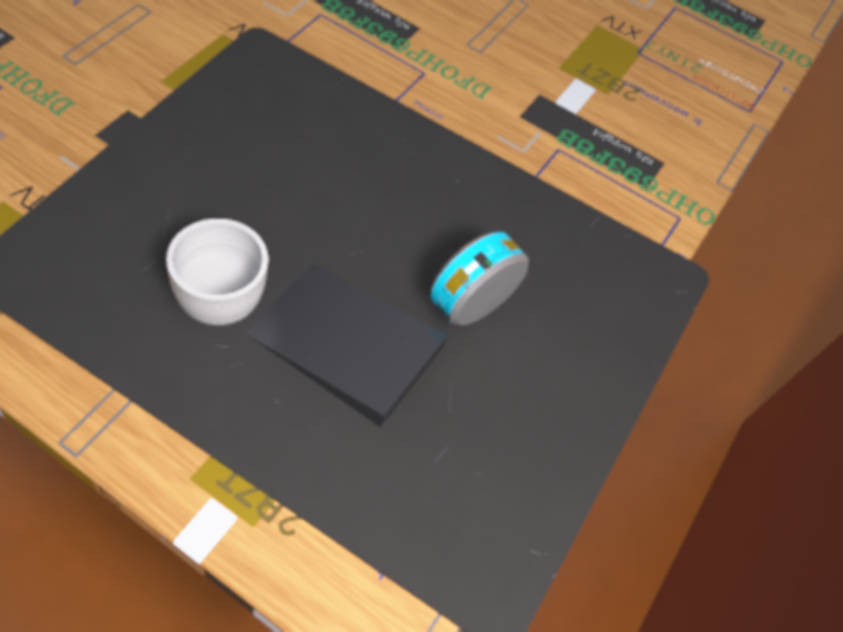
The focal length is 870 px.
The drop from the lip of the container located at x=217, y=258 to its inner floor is 45 mm.
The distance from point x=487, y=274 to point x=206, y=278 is 246 mm.
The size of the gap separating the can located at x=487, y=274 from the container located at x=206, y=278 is 140 mm.
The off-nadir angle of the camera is 34 deg.
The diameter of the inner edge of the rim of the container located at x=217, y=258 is 74 mm.
